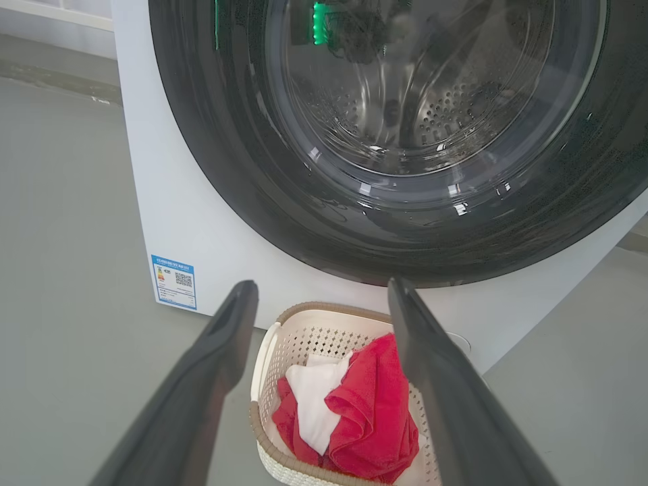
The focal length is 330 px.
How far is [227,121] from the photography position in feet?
1.170

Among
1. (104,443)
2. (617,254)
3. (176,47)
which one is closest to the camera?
(176,47)

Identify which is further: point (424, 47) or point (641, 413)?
point (641, 413)

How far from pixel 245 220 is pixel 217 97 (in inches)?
5.70

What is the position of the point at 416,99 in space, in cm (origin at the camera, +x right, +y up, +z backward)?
(10.4, 16.0, -37.2)

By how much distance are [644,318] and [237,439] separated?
1191 mm

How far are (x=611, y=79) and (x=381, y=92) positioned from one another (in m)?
0.211

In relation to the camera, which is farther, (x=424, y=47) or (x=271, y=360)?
(x=271, y=360)

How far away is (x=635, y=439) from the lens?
61.2cm

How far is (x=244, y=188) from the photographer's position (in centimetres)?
39.3

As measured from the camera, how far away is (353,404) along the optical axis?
428 mm

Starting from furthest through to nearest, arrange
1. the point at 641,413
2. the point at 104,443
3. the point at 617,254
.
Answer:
the point at 617,254 → the point at 641,413 → the point at 104,443

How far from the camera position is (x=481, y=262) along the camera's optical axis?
0.387 m

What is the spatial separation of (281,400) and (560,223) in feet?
1.484

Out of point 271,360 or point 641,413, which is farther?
point 641,413

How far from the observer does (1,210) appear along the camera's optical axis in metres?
0.733

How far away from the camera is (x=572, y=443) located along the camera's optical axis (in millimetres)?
582

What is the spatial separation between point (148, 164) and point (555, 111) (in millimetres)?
476

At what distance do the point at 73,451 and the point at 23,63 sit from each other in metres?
1.262

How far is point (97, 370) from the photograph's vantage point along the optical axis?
51.3 centimetres

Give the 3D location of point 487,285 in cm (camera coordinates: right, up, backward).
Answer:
(23.6, -6.1, -46.6)

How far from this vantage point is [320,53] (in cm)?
36.0

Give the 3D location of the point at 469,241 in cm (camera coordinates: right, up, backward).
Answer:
(17.1, 0.2, -38.4)
